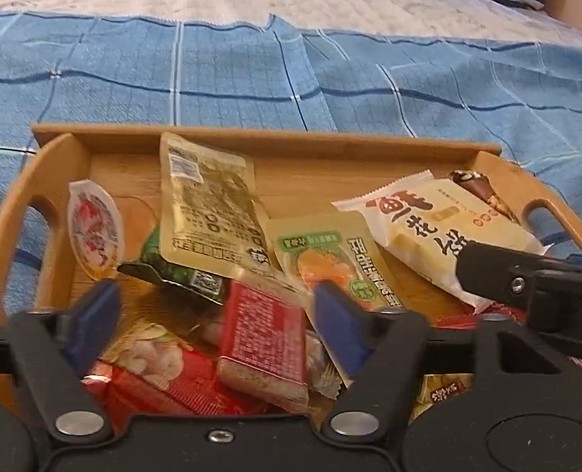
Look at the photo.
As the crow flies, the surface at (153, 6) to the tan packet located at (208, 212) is 48.3 centimeters.
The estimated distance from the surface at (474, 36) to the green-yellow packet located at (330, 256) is 71.0 centimeters.
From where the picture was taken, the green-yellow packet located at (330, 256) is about 25.0 centimeters away.
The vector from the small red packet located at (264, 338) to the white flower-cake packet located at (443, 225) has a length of 13.7 centimeters.
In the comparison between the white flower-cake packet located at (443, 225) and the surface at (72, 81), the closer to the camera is the white flower-cake packet located at (443, 225).
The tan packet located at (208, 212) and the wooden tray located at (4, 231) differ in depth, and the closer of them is the wooden tray.
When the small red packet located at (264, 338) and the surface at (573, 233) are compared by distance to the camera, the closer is the small red packet located at (264, 338).
